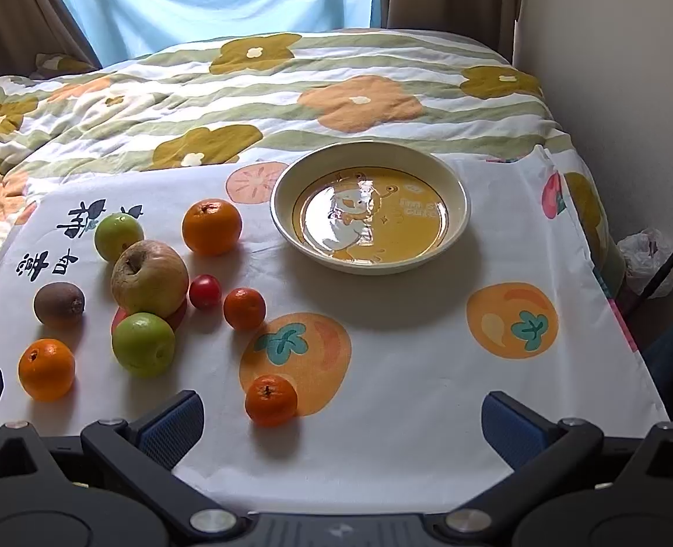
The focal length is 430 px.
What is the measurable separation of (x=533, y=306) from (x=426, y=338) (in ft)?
0.368

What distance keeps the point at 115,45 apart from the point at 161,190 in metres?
1.499

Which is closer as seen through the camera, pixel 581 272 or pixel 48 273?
pixel 581 272

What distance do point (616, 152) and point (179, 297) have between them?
1.054 m

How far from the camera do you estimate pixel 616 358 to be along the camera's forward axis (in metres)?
0.282

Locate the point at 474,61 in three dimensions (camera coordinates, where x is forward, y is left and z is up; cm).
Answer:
(115.3, -41.1, 64.2)

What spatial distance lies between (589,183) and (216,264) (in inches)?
28.26

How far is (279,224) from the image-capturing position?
0.407 meters

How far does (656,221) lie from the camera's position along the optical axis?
779mm

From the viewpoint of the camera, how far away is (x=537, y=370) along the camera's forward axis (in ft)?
1.100

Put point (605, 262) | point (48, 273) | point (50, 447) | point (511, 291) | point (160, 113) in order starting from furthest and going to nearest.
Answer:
point (160, 113)
point (605, 262)
point (48, 273)
point (511, 291)
point (50, 447)

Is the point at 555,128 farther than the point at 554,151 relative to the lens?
Yes

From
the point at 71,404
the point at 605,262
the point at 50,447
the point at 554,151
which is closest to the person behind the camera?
the point at 50,447

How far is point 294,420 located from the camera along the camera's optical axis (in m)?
0.318

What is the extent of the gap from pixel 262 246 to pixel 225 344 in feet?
0.385

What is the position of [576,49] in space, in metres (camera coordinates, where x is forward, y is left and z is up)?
(0.982, -0.678, 0.646)

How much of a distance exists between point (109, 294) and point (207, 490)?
0.235m

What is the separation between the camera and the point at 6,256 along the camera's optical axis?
1.478 feet

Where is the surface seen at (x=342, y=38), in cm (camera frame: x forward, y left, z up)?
(122.1, -1.6, 73.8)

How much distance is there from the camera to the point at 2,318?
0.391m

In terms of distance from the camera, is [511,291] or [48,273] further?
[48,273]

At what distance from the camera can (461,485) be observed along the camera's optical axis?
0.911 feet

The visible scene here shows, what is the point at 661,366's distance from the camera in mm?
373
